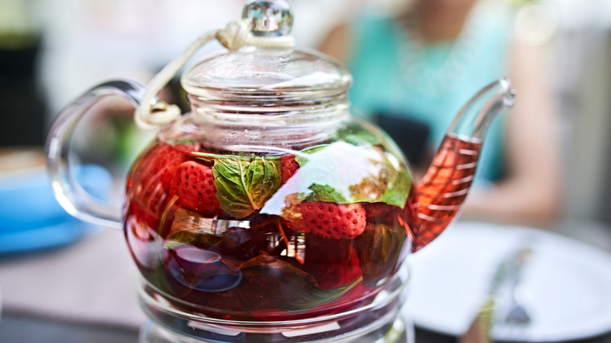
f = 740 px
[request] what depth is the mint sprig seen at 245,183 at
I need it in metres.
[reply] Somewhere near 0.338 metres.
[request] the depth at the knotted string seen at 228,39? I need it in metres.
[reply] 0.380 metres, roughly.
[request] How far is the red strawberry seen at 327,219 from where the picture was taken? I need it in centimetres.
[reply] It's about 34.1 centimetres away.
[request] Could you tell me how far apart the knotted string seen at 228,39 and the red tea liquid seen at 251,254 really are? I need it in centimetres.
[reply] About 11.4 centimetres apart.
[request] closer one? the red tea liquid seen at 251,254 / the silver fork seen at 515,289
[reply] The closer one is the red tea liquid.
